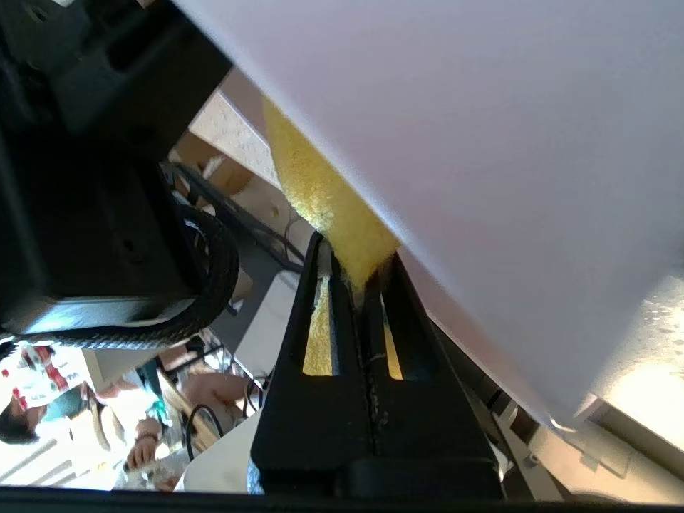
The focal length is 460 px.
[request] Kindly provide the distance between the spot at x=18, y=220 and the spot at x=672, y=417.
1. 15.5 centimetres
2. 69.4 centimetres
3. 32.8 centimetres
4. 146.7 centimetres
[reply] 3.
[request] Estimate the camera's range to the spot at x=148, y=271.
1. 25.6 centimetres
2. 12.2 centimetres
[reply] 2.
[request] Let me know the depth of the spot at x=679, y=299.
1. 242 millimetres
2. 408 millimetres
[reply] 1.
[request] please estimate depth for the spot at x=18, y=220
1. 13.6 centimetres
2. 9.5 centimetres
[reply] 2.
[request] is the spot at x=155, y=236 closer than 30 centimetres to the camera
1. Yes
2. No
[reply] 1.
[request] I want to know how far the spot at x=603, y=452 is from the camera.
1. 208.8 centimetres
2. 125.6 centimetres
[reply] 2.
